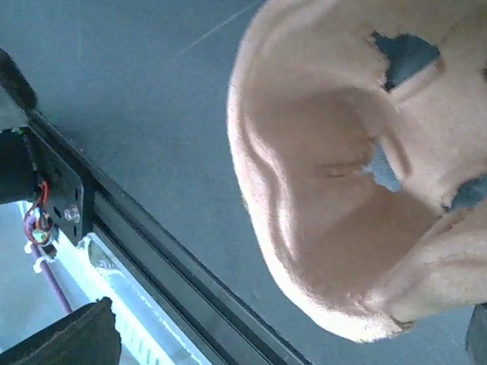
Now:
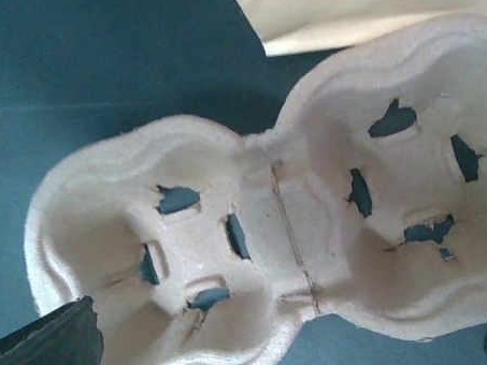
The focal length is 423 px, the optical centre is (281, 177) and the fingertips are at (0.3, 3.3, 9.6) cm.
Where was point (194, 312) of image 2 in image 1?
[453, 214]
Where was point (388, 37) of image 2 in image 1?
out of view
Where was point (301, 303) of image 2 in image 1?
out of view
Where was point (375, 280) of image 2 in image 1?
out of view
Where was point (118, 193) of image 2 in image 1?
[323, 52]
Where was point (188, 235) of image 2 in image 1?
[431, 110]
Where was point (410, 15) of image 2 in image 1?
out of view
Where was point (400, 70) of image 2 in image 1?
out of view
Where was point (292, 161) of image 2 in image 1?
out of view
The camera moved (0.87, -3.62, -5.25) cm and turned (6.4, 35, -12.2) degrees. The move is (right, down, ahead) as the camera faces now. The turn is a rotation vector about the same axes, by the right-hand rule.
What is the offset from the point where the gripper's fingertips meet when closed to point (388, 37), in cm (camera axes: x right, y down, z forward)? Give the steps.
In image 1: out of view, so can't triangulate
Depth by eye ≈ 14.8 cm
Right of the camera = (x − centre x) × depth / focal length = (388 − 281) × 14.8 / 423 = 3.7 cm
Down from the camera = (y − centre y) × depth / focal length = (37 − 177) × 14.8 / 423 = -4.9 cm
Offset = (right, down, depth) − fingertips = (3.7, -4.9, 14.8) − (0.3, 3.3, 9.6) = (3.4, -8.2, 5.2) cm
Between the fingers? no
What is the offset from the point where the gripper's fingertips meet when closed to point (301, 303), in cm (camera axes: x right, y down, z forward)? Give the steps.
In image 1: out of view, so can't triangulate
Depth by eye ≈ 15.6 cm
Right of the camera = (x − centre x) × depth / focal length = (301 − 281) × 15.6 / 423 = 0.7 cm
Down from the camera = (y − centre y) × depth / focal length = (303 − 177) × 15.6 / 423 = 4.6 cm
Offset = (right, down, depth) − fingertips = (0.7, 4.6, 15.6) − (0.3, 3.3, 9.6) = (0.4, 1.3, 6.0) cm
Between the fingers? no
